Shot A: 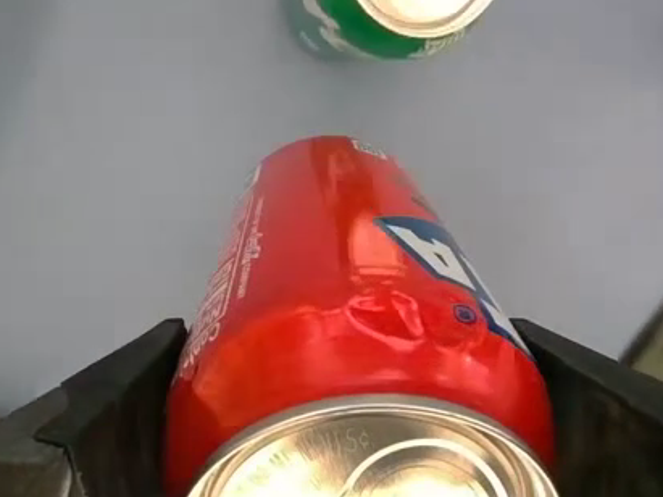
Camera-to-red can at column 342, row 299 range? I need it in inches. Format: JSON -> {"result_in": 2.9}
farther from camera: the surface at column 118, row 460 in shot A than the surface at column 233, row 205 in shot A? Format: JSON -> {"result": false}
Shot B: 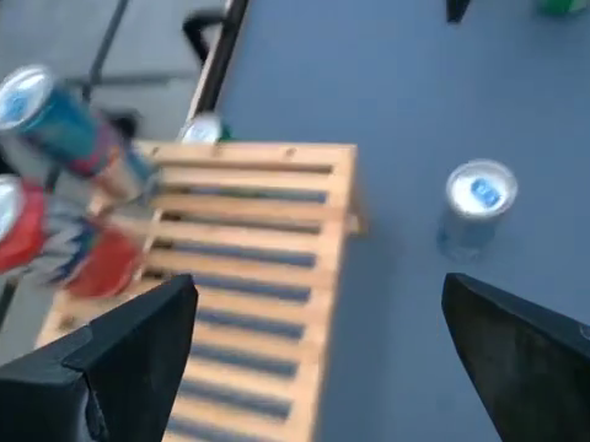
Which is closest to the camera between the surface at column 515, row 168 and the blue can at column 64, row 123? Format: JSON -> {"result": "blue can at column 64, row 123"}
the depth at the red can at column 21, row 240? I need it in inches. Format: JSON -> {"result_in": 9.3}
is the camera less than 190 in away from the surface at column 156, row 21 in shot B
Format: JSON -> {"result": true}
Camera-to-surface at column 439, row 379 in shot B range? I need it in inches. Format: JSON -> {"result_in": 15.9}
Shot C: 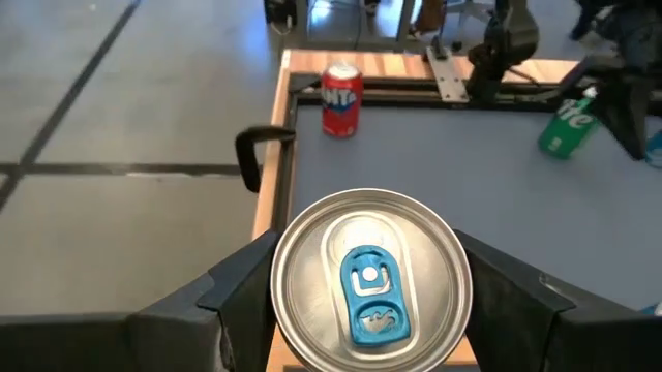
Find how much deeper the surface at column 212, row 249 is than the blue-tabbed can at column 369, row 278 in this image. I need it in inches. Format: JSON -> {"result_in": 48.9}
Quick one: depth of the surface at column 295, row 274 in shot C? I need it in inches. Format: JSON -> {"result_in": 3.4}
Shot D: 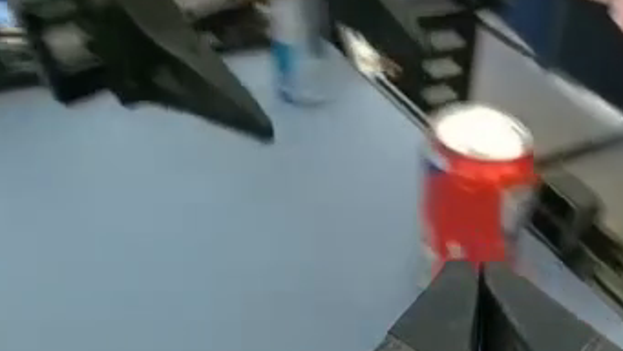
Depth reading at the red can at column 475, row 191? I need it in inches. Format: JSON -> {"result_in": 12.8}
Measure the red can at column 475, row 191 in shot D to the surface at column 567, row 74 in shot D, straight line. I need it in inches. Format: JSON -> {"result_in": 100.1}
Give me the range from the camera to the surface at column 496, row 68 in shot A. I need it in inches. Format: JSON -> {"result_in": 12.1}
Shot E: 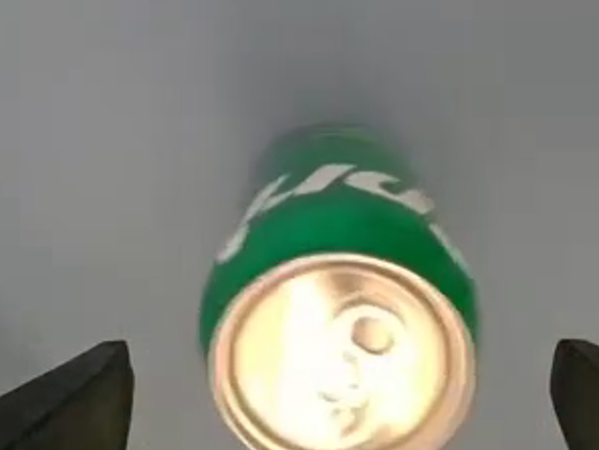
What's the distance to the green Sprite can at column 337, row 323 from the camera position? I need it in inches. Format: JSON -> {"result_in": 5.0}
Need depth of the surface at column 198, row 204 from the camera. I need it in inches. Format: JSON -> {"result_in": 9.8}
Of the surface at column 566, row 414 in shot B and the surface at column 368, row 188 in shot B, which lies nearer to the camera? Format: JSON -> {"result": "surface at column 566, row 414 in shot B"}
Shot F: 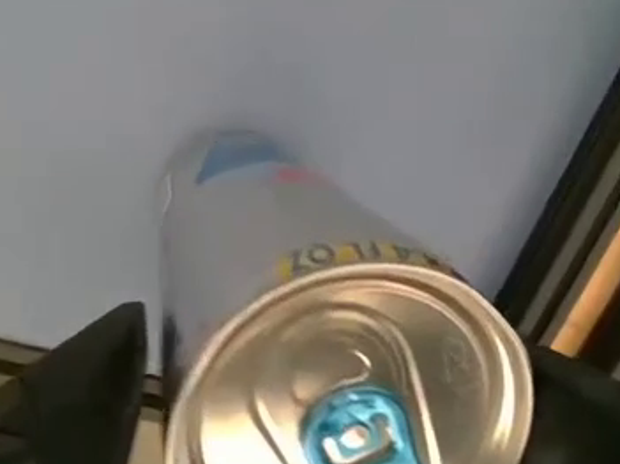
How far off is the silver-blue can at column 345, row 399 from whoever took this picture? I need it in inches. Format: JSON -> {"result_in": 3.3}
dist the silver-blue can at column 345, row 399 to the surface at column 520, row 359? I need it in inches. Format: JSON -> {"result_in": 1.0}
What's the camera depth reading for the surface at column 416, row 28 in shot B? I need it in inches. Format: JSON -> {"result_in": 23.4}
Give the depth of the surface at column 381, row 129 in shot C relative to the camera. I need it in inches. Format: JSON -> {"result_in": 24.7}
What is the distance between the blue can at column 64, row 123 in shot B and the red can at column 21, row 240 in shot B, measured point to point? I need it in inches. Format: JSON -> {"result_in": 3.5}
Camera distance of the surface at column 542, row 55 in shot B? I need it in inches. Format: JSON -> {"result_in": 20.4}
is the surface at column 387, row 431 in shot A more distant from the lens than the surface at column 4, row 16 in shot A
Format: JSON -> {"result": false}
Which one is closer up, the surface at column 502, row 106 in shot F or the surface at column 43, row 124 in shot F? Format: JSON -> {"result": "surface at column 43, row 124 in shot F"}
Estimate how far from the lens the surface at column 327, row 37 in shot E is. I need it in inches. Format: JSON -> {"result_in": 9.0}
